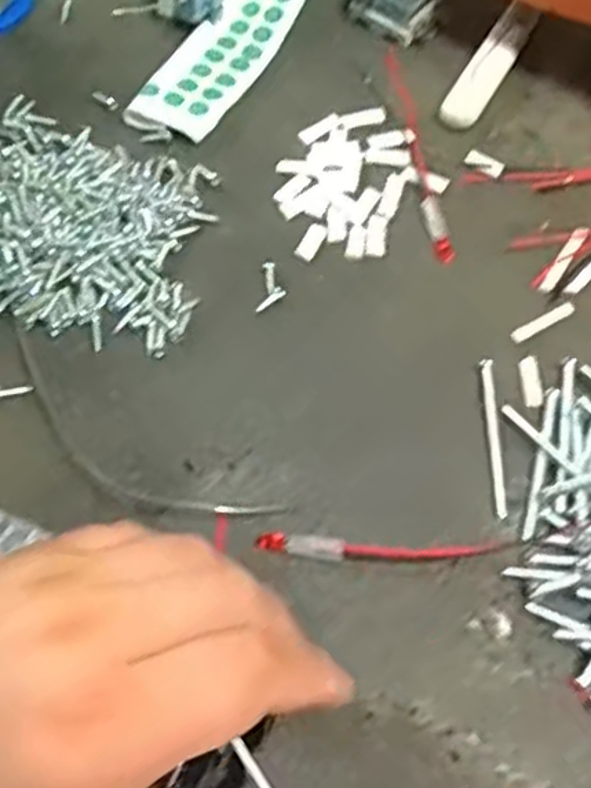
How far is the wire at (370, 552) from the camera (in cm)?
28.5
